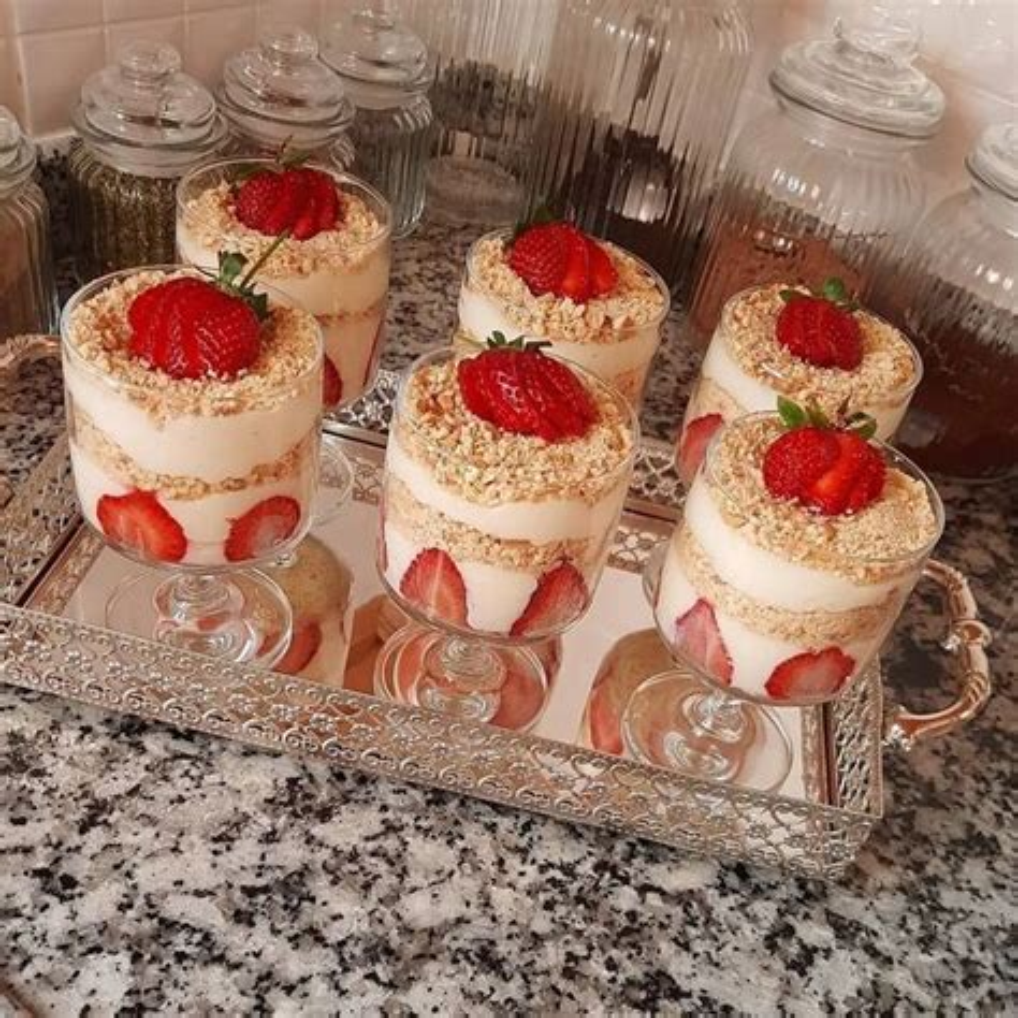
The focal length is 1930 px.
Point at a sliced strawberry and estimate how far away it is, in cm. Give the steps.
Location: (142, 525)
Edge pixels: (99, 499), (185, 553)
Apparent size = sqrt((185 - 99)^2 + (553 - 499)^2) = 102 px
True size ≈ 3.4 cm
Distance = focal length * true size / apparent size = 1930 * 3.4 / 102 = 64.3 cm
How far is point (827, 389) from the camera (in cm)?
71.2
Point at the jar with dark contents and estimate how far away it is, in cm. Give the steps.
Location: (136, 157)
Edge pixels: (106, 271), (164, 46)
Apparent size = sqrt((164 - 106)^2 + (271 - 46)^2) = 232 px
True size ≈ 9.6 cm
Distance = focal length * true size / apparent size = 1930 * 9.6 / 232 = 79.9 cm
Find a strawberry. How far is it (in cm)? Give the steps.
Location: (525, 391)
Edge pixels: (460, 361), (593, 422)
Apparent size = sqrt((593 - 460)^2 + (422 - 361)^2) = 146 px
True size ≈ 4.9 cm
Distance = focal length * true size / apparent size = 1930 * 4.9 / 146 = 64.8 cm
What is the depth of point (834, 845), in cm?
64.9
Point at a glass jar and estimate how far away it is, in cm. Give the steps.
Location: (823, 168)
Edge pixels: (703, 344), (909, 26)
Apparent size = sqrt((909 - 703)^2 + (344 - 26)^2) = 379 px
True size ≈ 16.8 cm
Distance = focal length * true size / apparent size = 1930 * 16.8 / 379 = 85.6 cm
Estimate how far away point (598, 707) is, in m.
0.71
